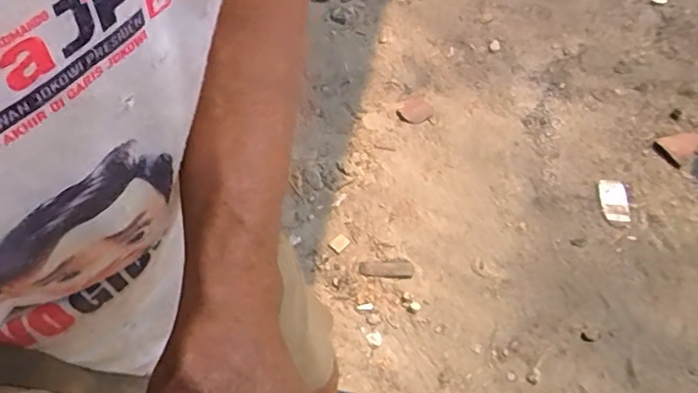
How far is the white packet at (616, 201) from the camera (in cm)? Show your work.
Edges: (609, 180), (618, 222)
Actual size ~ 10.8 cm
Size in the image = sqrt((618 - 609)**2 + (222 - 180)**2) = 43 px
Focal length ~ 560 px
Distance from the camera = focal length * actual size / size in the image = 560 * 10.8 / 43 = 140.7 cm
